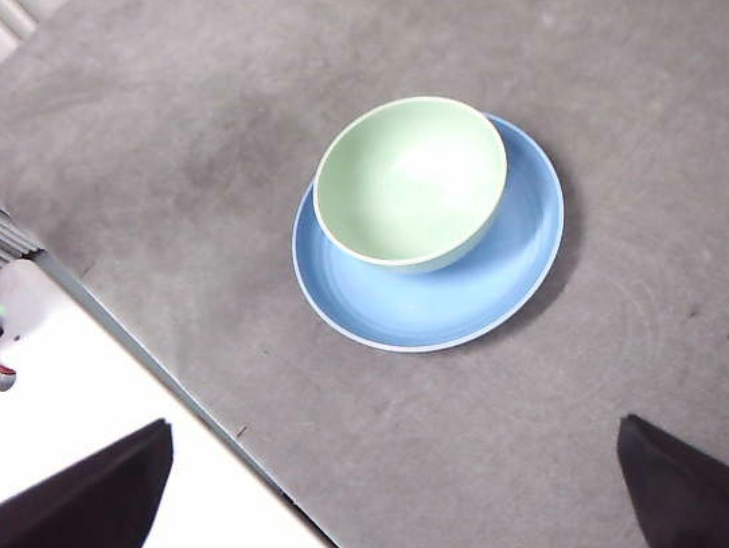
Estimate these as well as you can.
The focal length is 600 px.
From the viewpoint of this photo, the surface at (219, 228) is 52.0 centimetres away.
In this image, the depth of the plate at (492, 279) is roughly 41.7 centimetres.
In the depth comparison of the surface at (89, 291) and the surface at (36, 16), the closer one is the surface at (89, 291).
